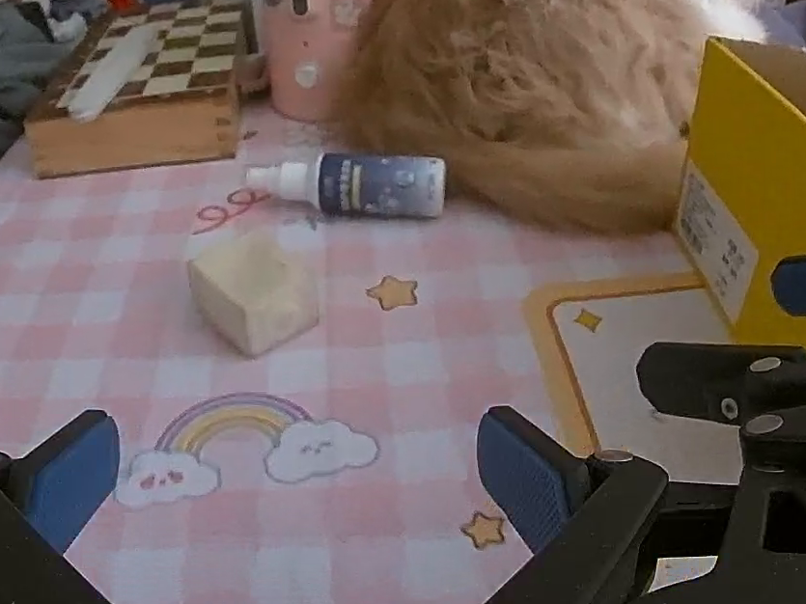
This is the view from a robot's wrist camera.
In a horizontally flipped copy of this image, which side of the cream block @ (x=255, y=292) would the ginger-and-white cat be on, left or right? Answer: Left.
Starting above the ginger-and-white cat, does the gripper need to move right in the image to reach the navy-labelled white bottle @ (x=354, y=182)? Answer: No.
